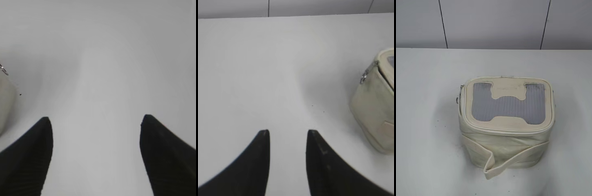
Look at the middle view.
Prompt: How far are the pincers' tips from the bag @ column 387, row 104? Reply in plain English.
Response: 0.269 m away.

Prompt: What is the depth value of the silver slider @ column 363, row 76? Reply in plain English.
Response: Close to 0.379 m.

Prompt: Is the gripper more to the left than the silver slider @ column 363, row 76 is? Reply YES or NO.
Response: YES

